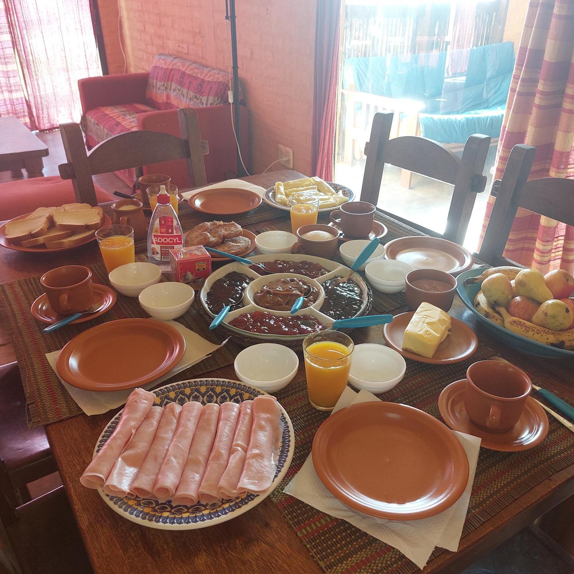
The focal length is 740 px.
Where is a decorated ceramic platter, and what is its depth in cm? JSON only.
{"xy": [198, 511], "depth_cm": 85.1}
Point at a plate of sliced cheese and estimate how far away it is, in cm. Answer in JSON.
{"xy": [310, 185], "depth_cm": 181.7}
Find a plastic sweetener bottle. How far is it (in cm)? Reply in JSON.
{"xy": [163, 232], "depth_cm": 140.8}
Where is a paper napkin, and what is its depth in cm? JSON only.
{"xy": [384, 528], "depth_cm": 86.4}
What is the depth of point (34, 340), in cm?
119.3
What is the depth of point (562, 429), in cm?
101.2
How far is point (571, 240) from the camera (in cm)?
208.9
